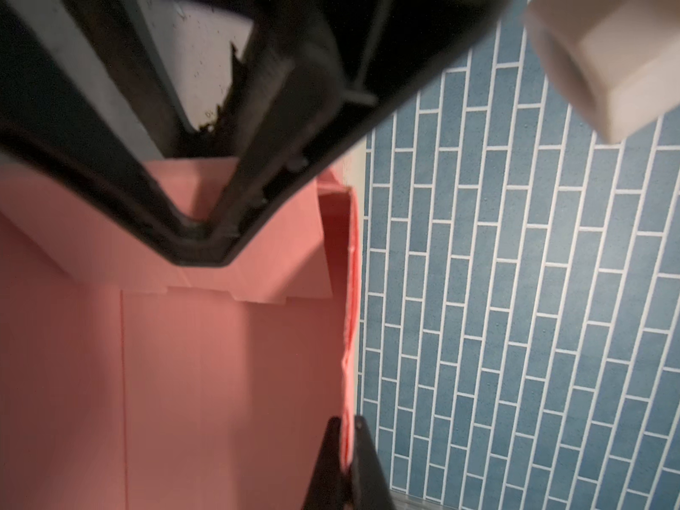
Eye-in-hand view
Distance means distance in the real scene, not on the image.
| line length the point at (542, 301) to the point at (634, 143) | 275 millimetres |
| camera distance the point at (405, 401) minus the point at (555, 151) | 157 millimetres |
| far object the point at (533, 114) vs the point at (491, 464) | the point at (491, 464) |
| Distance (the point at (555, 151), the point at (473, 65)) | 197 millimetres |
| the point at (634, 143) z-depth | 462 millimetres |
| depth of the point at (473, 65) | 511 millimetres |
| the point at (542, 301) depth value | 535 millimetres |
